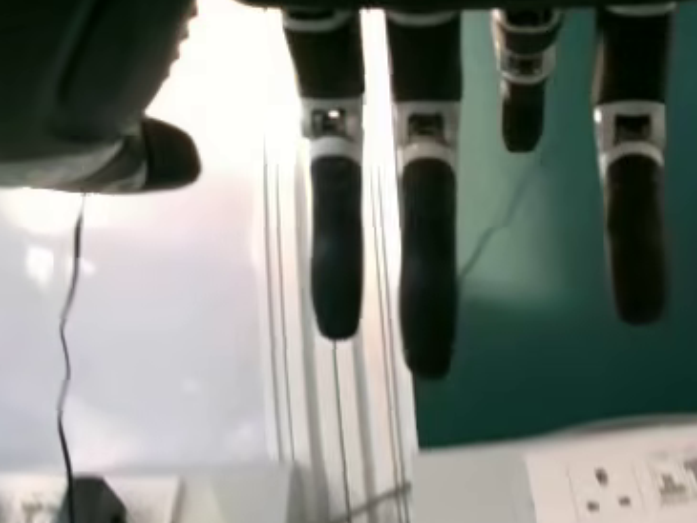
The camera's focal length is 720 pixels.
What's the camera depth reading for the surface at (587, 75) in mm? No need to be exact. Reply in plain English. Around 585mm.
How much is the distance from the surface at (474, 228) to the surface at (505, 491) in mm? No need to be exact. Reply in plain English. They're about 212mm apart.
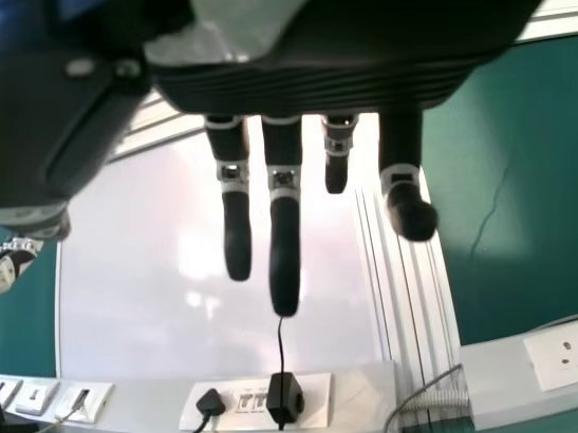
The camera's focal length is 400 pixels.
What's the camera depth reading for the surface at (464, 208) in mm? No need to be exact. Reply in plain English. Around 568mm.
How much is the distance from the surface at (498, 313) to the surface at (479, 253) in mm? No need to be exact. Reply in plain English. They're about 91mm apart.
